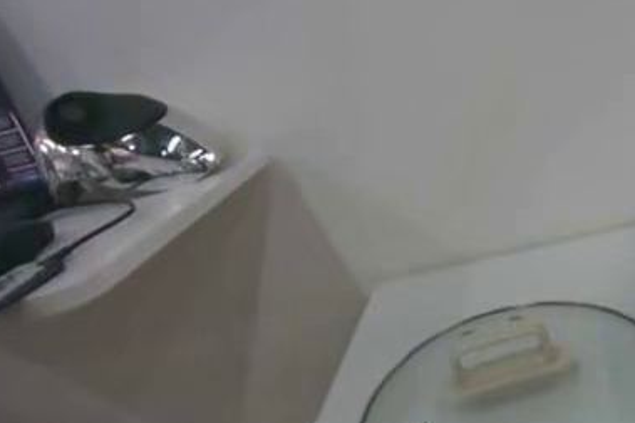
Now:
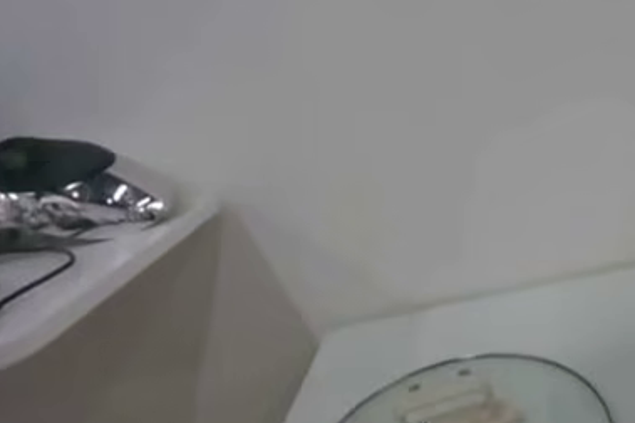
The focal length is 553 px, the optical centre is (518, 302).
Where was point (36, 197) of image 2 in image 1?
[95, 150]
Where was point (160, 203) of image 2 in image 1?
[211, 155]
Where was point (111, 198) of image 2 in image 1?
[165, 150]
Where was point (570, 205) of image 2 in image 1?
[621, 149]
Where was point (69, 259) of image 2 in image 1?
[129, 208]
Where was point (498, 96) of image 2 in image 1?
[547, 33]
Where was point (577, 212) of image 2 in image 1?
[628, 156]
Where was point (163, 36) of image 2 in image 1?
out of view
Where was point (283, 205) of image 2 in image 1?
[331, 156]
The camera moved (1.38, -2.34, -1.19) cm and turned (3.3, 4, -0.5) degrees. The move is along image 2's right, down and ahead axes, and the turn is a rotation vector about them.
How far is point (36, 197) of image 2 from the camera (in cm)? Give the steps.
In image 1: (95, 150)
Lens distortion: too large to triangulate
Estimated depth ~ 56.2 cm
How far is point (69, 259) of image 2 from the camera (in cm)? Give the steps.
In image 1: (129, 208)
Lens distortion: too large to triangulate
Estimated depth ~ 51.7 cm
